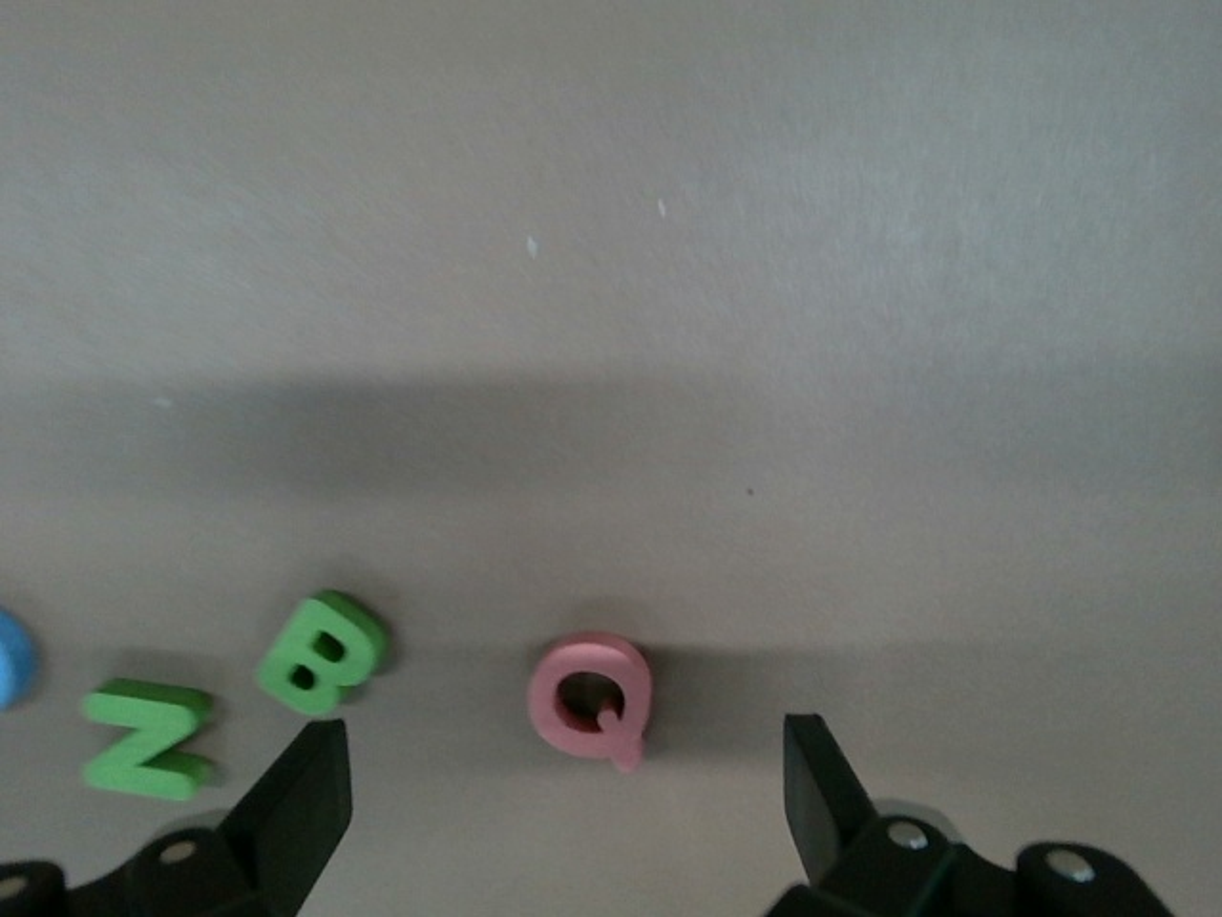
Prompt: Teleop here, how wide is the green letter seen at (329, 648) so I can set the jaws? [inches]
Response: 1.0

